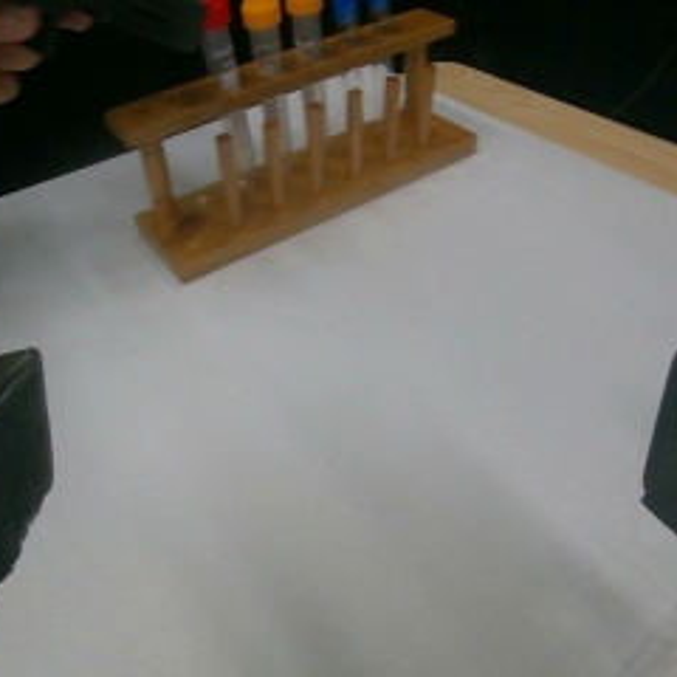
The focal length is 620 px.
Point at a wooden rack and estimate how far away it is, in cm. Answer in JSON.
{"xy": [207, 227], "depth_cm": 37.8}
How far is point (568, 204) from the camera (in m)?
0.391
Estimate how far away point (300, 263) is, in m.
0.369
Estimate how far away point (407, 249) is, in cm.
37.1
